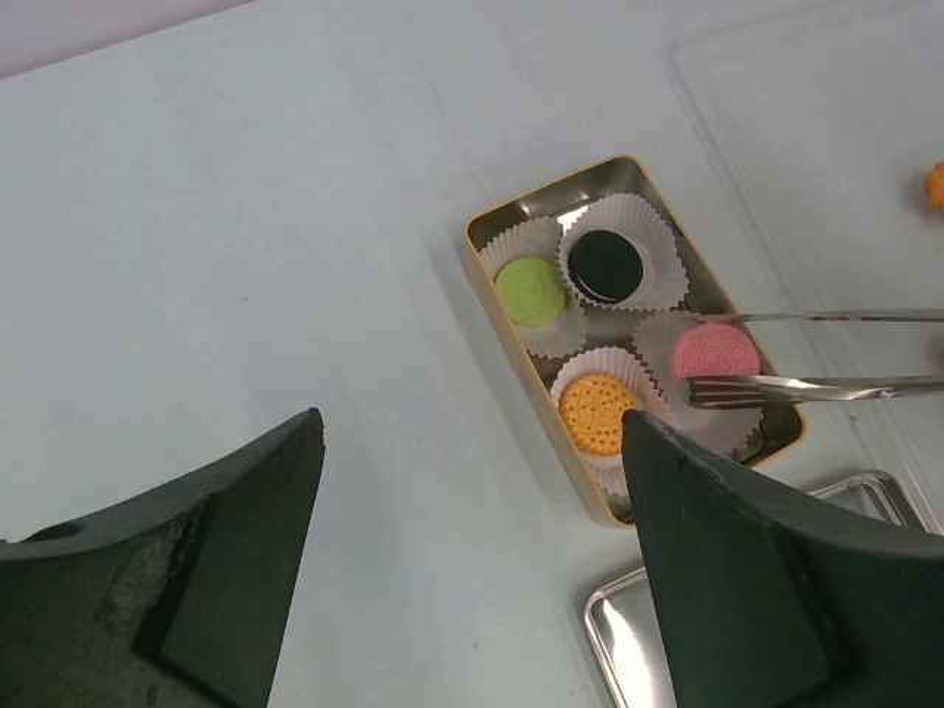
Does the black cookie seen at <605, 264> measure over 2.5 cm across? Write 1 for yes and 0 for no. 1
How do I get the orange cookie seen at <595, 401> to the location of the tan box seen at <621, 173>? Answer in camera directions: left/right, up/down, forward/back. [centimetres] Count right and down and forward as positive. [2.0, -13.6, 1.7]
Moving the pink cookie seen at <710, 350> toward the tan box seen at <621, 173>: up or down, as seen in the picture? up
